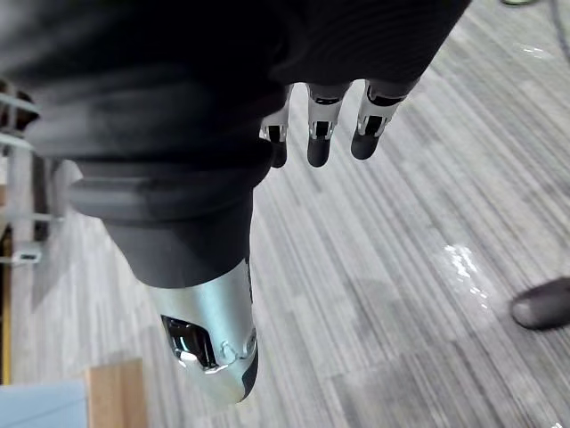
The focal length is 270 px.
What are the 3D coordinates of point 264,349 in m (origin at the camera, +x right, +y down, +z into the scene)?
(-0.038, 0.348, 0.758)

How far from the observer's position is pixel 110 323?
1.37 m

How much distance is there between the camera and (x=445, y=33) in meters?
0.07

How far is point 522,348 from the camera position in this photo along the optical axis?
1.512 ft

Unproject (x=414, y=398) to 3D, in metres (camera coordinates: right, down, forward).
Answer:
(0.265, 0.340, 0.530)

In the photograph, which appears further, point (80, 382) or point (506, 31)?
point (80, 382)

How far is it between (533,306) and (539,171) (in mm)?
250

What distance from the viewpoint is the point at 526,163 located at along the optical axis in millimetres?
524

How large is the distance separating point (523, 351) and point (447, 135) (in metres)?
0.45

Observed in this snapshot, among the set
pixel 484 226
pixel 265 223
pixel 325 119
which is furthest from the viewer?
pixel 265 223

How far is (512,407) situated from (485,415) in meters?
0.04

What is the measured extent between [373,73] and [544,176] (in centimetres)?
63.7

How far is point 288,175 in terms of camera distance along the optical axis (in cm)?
87.1

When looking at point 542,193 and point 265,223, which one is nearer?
point 542,193

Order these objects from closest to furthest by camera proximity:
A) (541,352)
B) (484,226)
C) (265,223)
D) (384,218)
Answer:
1. (541,352)
2. (484,226)
3. (384,218)
4. (265,223)

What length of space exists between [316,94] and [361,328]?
59.9 centimetres

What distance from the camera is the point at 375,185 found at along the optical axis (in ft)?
2.25

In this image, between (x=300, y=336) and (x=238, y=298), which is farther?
(x=300, y=336)

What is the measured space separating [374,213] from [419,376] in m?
0.35

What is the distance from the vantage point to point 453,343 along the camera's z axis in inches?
20.33

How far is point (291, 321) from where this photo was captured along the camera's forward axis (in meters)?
0.73

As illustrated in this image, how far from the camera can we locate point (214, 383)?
7.3cm

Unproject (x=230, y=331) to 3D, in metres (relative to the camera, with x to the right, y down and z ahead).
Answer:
(-0.012, 0.027, 0.069)
